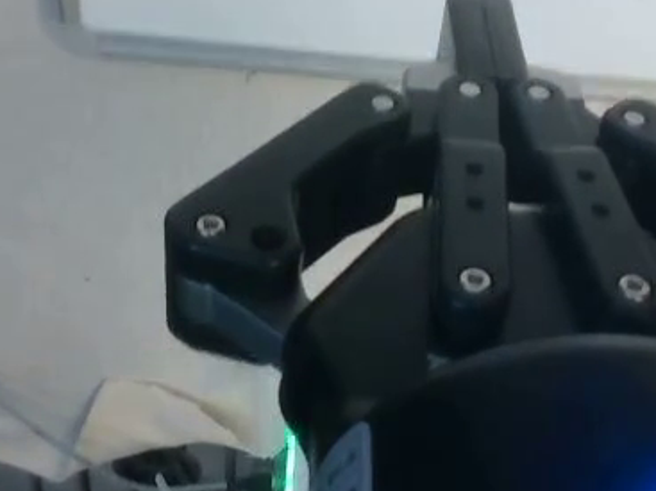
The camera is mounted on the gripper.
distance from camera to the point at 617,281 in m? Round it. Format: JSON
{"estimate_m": 0.14}
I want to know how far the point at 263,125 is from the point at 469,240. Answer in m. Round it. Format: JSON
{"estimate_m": 0.47}
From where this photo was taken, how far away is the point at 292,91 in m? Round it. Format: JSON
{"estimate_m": 0.60}
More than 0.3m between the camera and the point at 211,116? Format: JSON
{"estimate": true}
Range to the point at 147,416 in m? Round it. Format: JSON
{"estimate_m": 0.81}
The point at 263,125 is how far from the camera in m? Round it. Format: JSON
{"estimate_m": 0.62}
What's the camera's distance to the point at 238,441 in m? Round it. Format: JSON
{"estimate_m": 0.80}
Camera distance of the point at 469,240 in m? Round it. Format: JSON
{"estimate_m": 0.15}
